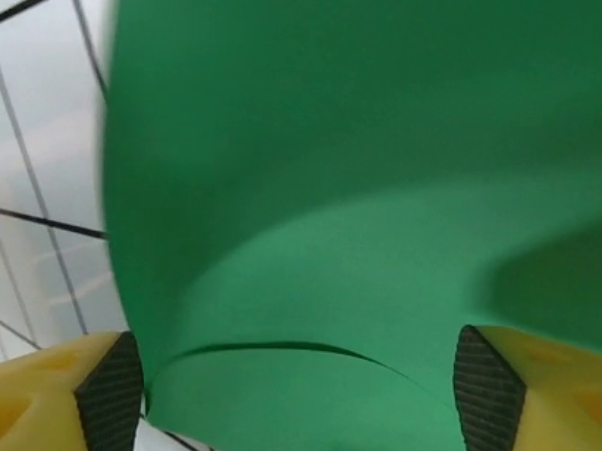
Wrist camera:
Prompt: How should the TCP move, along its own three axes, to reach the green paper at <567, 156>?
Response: right: 4.4 centimeters, up: 2.9 centimeters and forward: 1.5 centimeters

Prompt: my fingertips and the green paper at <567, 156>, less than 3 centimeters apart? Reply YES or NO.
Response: NO

